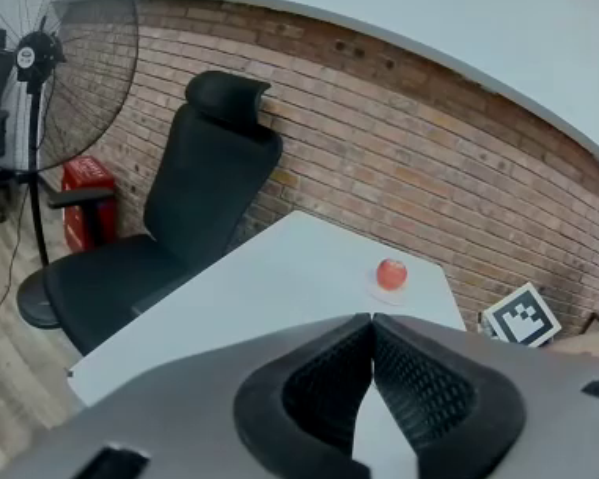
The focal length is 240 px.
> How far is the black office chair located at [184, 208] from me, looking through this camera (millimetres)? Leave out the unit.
868
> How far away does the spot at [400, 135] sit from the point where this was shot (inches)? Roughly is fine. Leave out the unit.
28
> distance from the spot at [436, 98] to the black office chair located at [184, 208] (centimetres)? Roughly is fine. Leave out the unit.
98
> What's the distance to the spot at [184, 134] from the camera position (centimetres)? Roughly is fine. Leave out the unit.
85
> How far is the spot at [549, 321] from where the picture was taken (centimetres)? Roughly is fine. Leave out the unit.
16
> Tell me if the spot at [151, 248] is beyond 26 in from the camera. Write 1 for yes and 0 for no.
1
